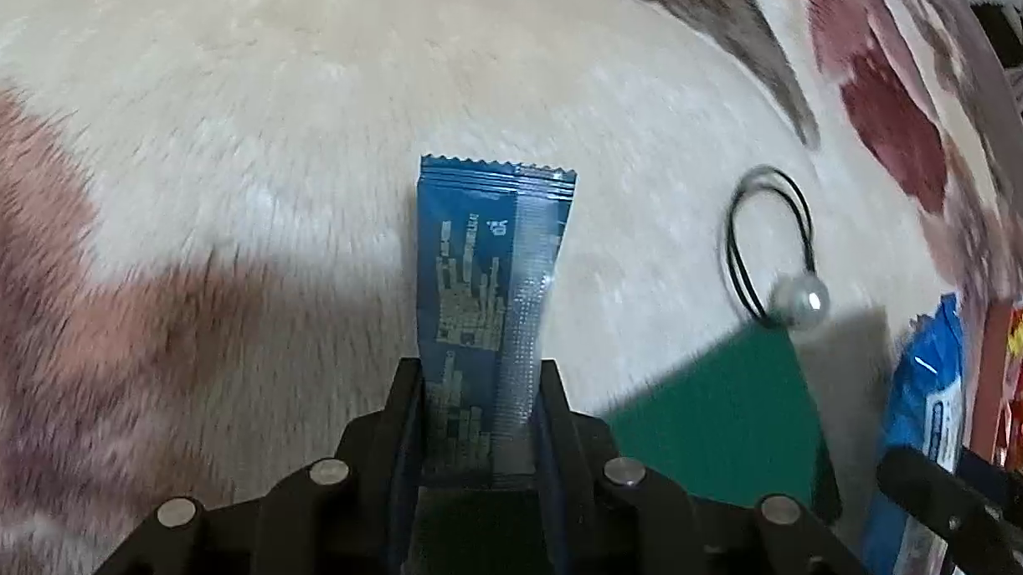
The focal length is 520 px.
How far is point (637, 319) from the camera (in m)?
0.153
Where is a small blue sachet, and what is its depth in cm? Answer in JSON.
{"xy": [486, 258], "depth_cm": 10.8}
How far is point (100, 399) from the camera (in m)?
0.108
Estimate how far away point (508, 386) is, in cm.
10.5
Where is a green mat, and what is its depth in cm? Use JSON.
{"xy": [722, 425], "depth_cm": 15.1}
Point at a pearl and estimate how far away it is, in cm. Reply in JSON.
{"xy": [801, 298], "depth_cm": 16.4}
